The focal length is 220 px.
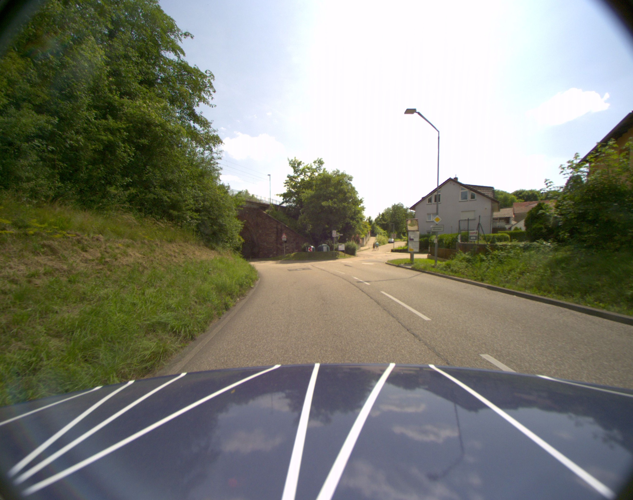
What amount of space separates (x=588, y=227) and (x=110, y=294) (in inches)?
496

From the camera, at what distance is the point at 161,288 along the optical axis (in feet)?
16.2

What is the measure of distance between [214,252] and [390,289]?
32.4ft

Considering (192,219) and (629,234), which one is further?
(192,219)

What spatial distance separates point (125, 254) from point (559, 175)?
42.1ft

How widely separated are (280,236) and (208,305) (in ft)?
103

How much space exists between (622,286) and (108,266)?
37.3ft

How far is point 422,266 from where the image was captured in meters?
12.5

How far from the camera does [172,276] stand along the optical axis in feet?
18.5

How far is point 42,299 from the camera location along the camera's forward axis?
9.54 feet

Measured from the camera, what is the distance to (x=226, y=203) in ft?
43.9

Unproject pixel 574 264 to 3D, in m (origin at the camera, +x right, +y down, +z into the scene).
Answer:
(7.48, 0.34, 6.49)

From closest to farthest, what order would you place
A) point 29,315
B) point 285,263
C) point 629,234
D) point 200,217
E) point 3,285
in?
1. point 29,315
2. point 3,285
3. point 629,234
4. point 200,217
5. point 285,263

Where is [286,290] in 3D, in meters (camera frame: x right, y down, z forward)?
(-1.29, 1.58, 9.29)

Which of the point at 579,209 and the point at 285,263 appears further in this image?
the point at 285,263

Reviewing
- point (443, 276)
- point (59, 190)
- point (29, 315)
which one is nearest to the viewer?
point (29, 315)

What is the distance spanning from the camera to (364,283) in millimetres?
9690

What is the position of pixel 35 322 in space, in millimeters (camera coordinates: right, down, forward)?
(-3259, 807, 2569)

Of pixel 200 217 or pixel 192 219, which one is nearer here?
pixel 192 219

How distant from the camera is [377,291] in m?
7.85

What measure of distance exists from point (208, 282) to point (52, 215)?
3.56 meters

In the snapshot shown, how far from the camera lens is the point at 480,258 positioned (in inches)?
392

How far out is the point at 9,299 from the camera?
2.65m
